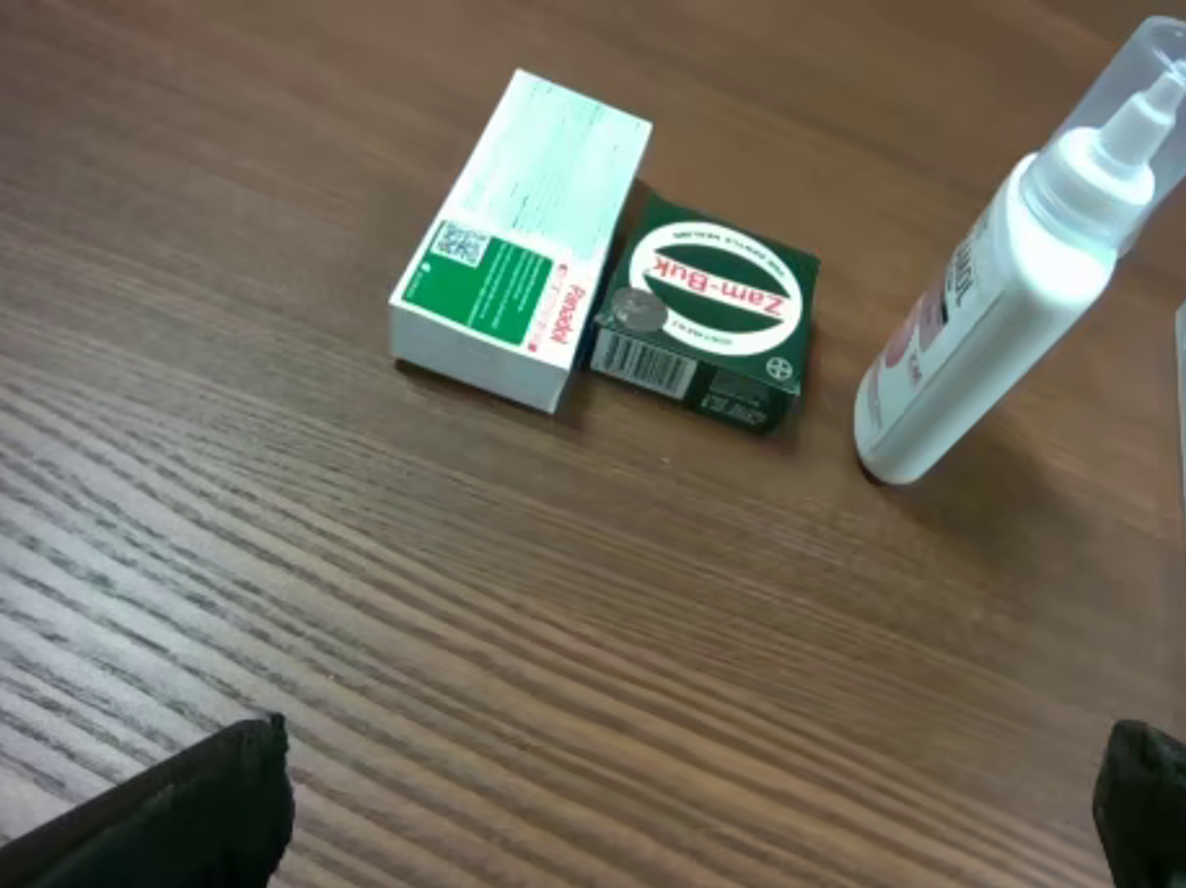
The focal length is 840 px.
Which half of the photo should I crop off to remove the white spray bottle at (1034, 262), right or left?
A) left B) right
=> B
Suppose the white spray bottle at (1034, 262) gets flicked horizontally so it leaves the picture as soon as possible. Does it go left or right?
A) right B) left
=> A
